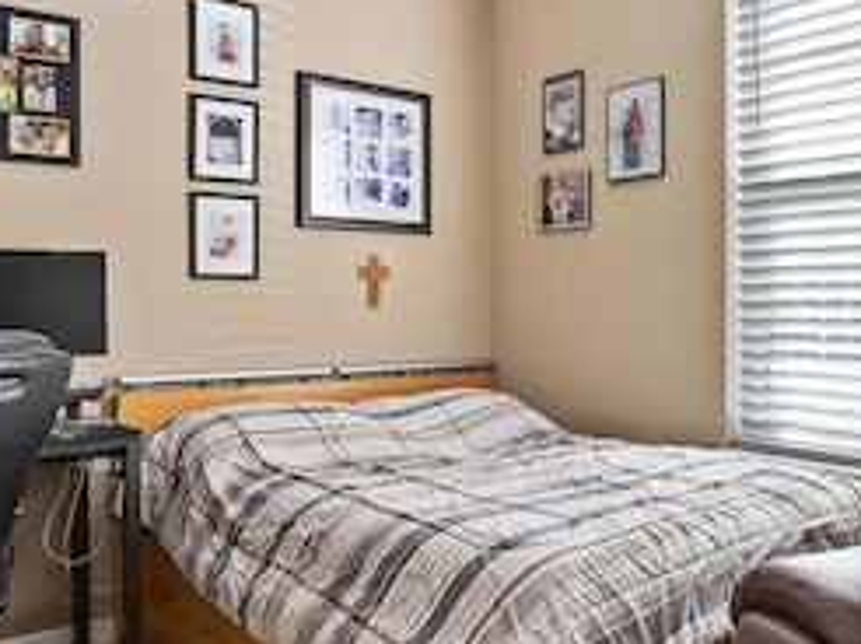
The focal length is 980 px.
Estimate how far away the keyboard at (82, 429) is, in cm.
298.2
